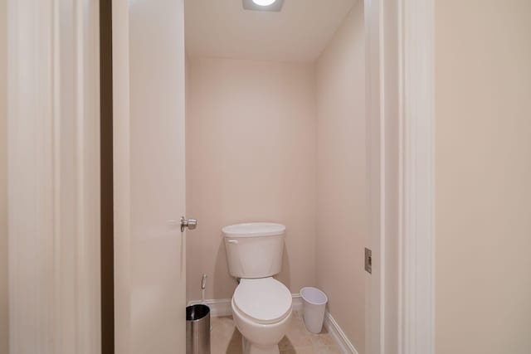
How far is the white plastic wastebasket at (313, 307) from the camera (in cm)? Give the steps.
Edge pixels: (311, 286), (318, 333)
Physical span ~ 35.4 cm
Span in pixels = sqrt((318 - 311)**2 + (333 - 286)**2) = 48 px
Focal length ~ 220 px
Depth = focal length * physical span / span in pixels = 220 * 35.4 / 48 = 162.2 cm
